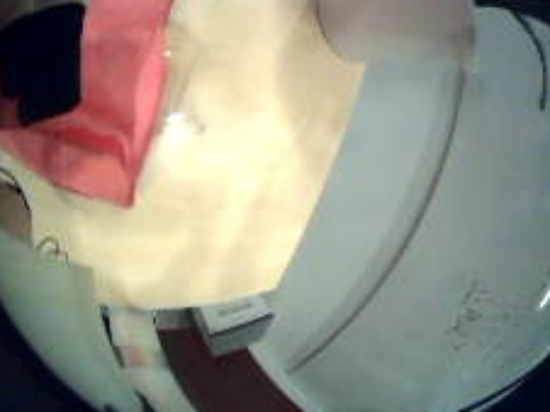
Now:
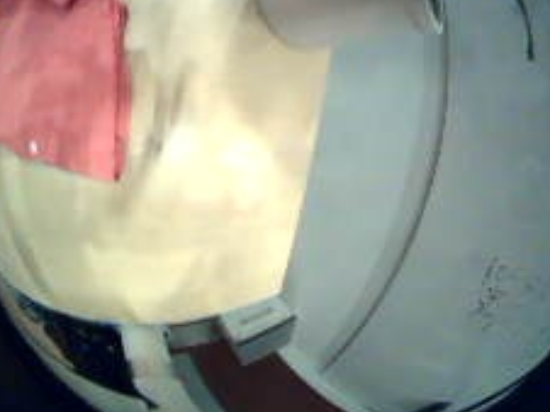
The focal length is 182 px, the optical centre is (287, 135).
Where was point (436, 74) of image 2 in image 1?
[450, 103]
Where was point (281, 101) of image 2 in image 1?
[317, 101]
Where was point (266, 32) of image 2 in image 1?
[317, 33]
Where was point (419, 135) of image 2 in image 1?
[424, 158]
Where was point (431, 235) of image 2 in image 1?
[420, 254]
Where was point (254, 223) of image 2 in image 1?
[268, 216]
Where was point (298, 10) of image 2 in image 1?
[358, 21]
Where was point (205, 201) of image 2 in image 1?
[229, 187]
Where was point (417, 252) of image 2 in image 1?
[403, 269]
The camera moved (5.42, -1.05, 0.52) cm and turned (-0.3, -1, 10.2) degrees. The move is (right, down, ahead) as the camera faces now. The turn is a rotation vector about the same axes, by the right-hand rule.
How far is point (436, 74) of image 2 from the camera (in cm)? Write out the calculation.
Match in image 1: (450, 103)
Lens distortion: too large to triangulate
Depth by eye ≈ 51.8 cm
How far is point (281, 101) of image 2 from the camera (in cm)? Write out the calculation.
Match in image 1: (317, 101)
Lens distortion: small
Corrected for the turn = (317, 101) rotated by (0.3, 1, -10.2) degrees = (314, 95)
Disparity in x = 314 − 281 = 33 px
Pixels from centre = 314 − 287 = 27 px
Depth = (focal length × move right − pixels from centre × move ahead) / disparity = (182 × 5.42 − 27 × 0.52) / 33 = (986.44 − 14.04) / 33 = 972.4 / 33 = 29.5 cm
